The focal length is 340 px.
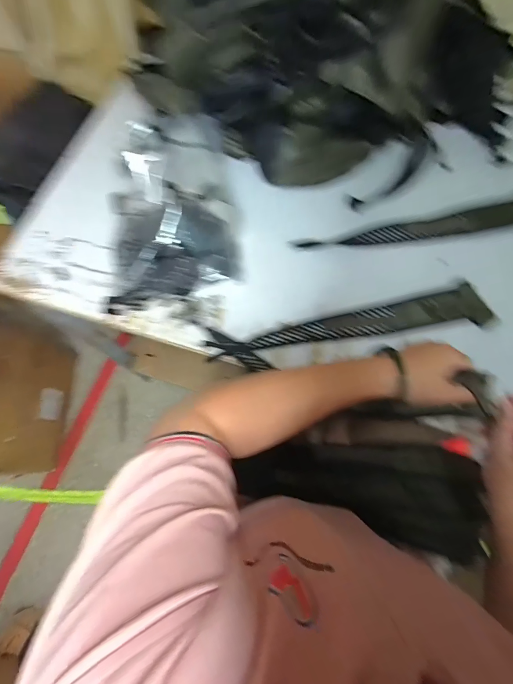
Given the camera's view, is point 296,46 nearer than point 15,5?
Yes

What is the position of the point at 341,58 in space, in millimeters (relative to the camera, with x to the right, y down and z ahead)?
(139, -460, 549)

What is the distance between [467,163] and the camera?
0.687m

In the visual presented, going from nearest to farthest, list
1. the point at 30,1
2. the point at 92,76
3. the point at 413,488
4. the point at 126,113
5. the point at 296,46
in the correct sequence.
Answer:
the point at 413,488
the point at 296,46
the point at 126,113
the point at 30,1
the point at 92,76

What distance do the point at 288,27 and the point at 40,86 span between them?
93.0 cm

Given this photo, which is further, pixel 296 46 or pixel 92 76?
pixel 92 76

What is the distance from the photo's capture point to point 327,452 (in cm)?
53.4

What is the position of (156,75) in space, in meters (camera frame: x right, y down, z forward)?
(-0.192, -0.511, 0.650)

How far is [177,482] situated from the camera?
25.6cm

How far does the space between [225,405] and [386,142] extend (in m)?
0.643

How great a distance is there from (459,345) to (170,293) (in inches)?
20.91

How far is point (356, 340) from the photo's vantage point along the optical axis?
54.9cm

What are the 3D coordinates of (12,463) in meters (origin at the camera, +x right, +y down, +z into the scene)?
(-0.742, 0.370, 1.039)

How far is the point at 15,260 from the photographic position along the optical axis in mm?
644

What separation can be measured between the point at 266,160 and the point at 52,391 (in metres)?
1.016

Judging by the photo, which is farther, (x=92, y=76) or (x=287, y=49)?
(x=92, y=76)

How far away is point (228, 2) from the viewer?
491mm

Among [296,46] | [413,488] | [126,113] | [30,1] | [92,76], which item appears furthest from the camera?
[92,76]

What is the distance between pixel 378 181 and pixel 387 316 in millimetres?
276

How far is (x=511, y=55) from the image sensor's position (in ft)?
2.380

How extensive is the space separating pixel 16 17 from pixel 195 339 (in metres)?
1.115

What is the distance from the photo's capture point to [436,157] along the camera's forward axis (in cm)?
68.0

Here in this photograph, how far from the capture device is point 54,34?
962 mm
